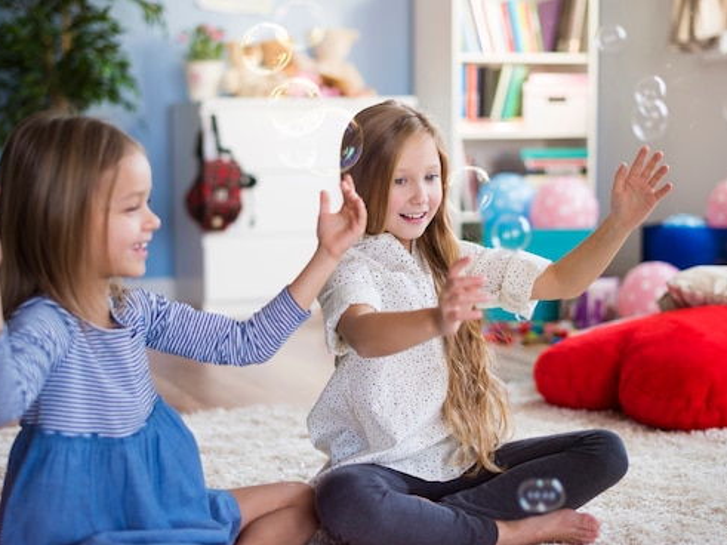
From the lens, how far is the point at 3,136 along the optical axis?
13.0 feet

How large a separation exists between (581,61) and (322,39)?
1.03 m

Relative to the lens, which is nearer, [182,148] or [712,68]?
[712,68]

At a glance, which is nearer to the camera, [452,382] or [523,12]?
[452,382]

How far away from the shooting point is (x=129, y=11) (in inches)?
168

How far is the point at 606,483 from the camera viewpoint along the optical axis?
1.47 m

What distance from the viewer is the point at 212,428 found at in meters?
2.19

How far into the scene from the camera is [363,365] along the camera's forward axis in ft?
4.65

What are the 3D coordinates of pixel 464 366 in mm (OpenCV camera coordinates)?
(133, 124, 1476)

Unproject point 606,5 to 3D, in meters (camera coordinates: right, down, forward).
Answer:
(0.59, -0.65, 2.70)

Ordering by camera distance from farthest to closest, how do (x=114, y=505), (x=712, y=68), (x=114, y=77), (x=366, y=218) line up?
(x=114, y=77), (x=712, y=68), (x=366, y=218), (x=114, y=505)

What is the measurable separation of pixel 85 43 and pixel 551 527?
292 centimetres

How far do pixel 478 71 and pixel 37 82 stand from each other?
168 cm

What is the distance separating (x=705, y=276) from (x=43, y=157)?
173 cm

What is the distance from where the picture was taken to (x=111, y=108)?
4308 millimetres

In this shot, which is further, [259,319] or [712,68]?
[712,68]

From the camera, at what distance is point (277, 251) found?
4105 mm

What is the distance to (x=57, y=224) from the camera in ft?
3.67

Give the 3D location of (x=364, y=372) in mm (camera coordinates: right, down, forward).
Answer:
(2, 127, 1414)

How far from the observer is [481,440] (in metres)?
1.46

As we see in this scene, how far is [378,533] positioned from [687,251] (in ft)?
7.47

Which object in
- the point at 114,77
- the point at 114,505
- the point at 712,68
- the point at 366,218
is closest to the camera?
the point at 114,505

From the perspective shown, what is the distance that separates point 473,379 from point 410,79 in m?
3.42
